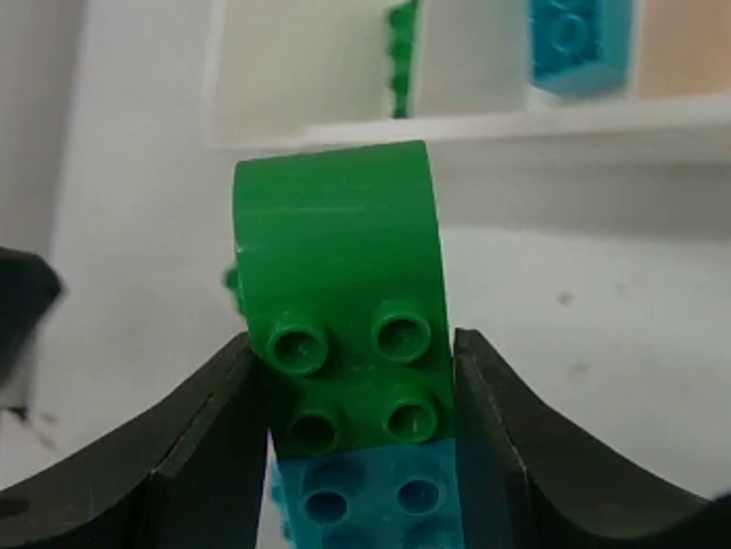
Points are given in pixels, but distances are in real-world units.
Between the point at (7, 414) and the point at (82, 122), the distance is 28 cm.
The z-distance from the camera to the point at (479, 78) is 30 cm.
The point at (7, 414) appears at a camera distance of 76 cm.
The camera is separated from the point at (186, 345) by 52 cm.
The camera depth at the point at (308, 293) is 13 cm.
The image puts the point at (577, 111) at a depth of 20 cm.
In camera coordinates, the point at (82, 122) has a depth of 68 cm.
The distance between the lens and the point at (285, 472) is 14 cm.
